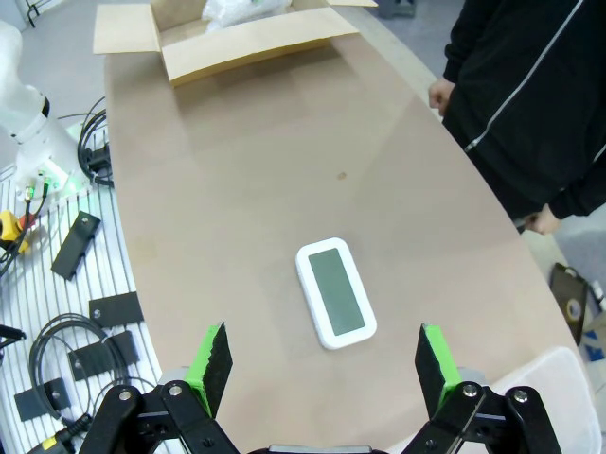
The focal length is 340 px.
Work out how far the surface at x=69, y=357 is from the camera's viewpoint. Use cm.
52.5cm.
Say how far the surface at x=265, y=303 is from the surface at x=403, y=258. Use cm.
20.9cm.
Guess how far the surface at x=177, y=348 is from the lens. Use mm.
427mm.
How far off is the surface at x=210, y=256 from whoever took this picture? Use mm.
482mm.
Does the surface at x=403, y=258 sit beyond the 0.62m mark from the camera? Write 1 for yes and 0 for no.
0
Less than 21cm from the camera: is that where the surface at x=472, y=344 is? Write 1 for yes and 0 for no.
0
